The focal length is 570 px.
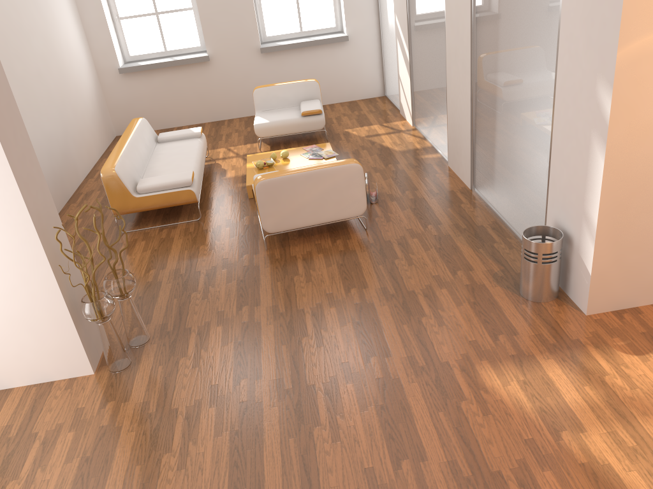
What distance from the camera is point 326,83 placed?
884 cm

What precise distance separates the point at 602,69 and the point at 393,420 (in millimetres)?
2148

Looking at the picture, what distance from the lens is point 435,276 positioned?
418 cm

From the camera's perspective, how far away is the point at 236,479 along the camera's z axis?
278cm

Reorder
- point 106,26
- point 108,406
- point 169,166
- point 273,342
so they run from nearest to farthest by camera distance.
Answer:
point 108,406 < point 273,342 < point 169,166 < point 106,26

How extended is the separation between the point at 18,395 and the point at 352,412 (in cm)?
212

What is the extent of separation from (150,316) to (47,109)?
3.53 meters

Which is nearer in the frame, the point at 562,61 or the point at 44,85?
the point at 562,61

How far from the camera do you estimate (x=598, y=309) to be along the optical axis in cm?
356

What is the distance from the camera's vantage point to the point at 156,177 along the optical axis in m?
5.57

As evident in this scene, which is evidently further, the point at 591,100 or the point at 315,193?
the point at 315,193

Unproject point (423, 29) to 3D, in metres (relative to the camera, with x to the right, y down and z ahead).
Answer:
(1.08, -2.38, 6.25)

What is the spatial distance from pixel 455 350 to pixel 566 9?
208 cm

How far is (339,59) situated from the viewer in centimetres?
870

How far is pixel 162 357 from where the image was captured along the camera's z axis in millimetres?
3712

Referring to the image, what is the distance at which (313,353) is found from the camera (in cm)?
356

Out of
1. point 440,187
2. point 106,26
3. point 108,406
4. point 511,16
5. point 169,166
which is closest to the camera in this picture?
point 108,406

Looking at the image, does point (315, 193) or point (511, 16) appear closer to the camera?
point (511, 16)

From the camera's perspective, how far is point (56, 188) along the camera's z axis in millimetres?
6260

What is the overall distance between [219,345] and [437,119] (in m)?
3.81

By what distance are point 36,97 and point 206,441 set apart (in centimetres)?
478

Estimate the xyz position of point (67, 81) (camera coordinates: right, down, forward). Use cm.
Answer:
(-327, -206, 714)

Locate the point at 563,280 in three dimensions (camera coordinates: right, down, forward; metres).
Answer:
(1.60, 0.24, 3.81)
